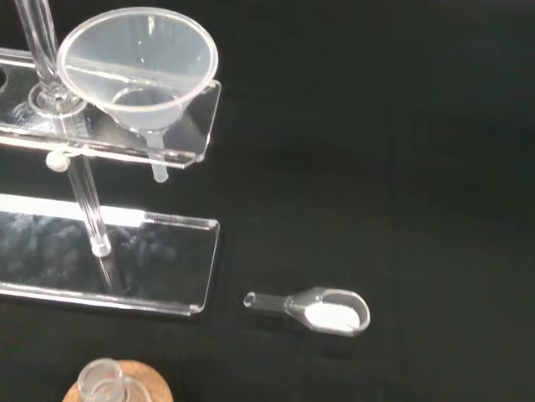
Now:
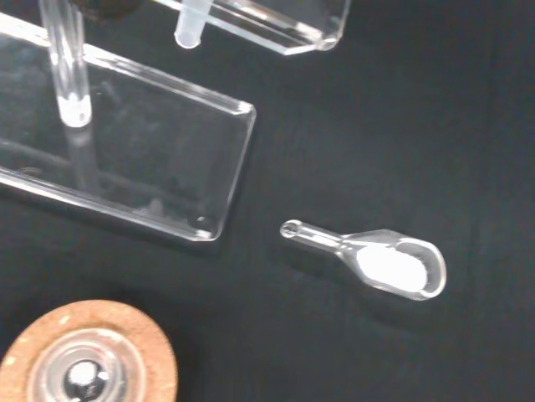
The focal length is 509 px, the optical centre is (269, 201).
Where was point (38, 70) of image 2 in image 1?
[76, 227]
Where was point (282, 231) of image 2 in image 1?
[244, 302]
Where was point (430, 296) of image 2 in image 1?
[359, 330]
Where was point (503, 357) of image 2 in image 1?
[433, 371]
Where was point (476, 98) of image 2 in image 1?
[385, 190]
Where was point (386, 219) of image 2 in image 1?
[325, 283]
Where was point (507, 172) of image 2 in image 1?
[417, 237]
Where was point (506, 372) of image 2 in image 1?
[437, 382]
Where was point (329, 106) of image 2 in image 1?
[275, 214]
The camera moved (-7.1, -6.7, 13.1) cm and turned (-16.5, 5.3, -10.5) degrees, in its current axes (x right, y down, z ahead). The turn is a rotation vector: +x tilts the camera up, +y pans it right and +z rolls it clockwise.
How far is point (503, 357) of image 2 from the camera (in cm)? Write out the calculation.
Match in image 1: (433, 371)
Lens distortion: small
Corrected for the turn = (433, 371) rotated by (16.5, -5.3, 10.5) degrees = (357, 238)
Disparity in x = 357 - 503 = -146 px
Pixels from centre = 357 - 269 = 88 px
Depth = (focal length × move right - pixels from centre × move ahead) / disparity = (509 × (-7.1) - 88 × 13.1) / (-146) = (-3613.9 - 1152.8) / (-146) = -4766.7 / (-146) = 32.6 cm
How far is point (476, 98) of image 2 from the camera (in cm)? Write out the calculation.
Match in image 1: (385, 190)
Lens distortion: small
Corrected for the turn = (385, 190) rotated by (16.5, -5.3, 10.5) degrees = (354, 59)
Disparity in x = 354 - 476 = -122 px
Pixels from centre = 354 - 269 = 85 px
Depth = (focal length × move right - pixels from centre × move ahead) / disparity = (509 × (-7.1) - 85 × 13.1) / (-122) = (-3613.9 - 1113.5) / (-122) = -4727.4 / (-122) = 38.7 cm
